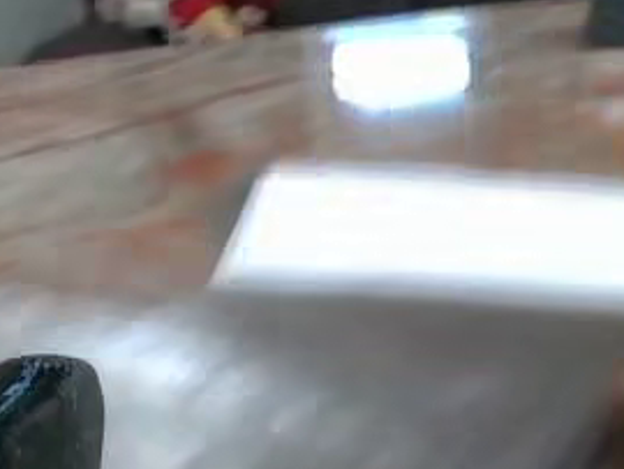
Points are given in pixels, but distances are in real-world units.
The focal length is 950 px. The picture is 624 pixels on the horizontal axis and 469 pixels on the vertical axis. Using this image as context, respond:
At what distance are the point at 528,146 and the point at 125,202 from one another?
0.213m

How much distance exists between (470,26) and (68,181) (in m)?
0.413

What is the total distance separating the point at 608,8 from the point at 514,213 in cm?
54.8

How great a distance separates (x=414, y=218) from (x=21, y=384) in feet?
0.453

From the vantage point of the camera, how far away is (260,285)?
18.9 centimetres

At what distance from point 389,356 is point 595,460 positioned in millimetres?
63

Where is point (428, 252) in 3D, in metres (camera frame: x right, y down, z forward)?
(0.025, 0.004, 0.198)

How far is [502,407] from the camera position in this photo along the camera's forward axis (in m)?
0.202

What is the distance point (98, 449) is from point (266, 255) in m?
0.094

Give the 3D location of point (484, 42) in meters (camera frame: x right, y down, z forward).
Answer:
(0.136, -0.150, 0.753)

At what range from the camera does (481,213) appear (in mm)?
216

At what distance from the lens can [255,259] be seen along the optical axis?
19.4cm

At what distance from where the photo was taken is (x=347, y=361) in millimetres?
193

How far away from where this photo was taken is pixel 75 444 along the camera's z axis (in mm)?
93

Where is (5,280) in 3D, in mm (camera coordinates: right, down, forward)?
(-135, 21, 414)

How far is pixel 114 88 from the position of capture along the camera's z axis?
0.767m

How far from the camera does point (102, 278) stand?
0.402 m

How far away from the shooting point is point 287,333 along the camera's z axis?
7.54 inches
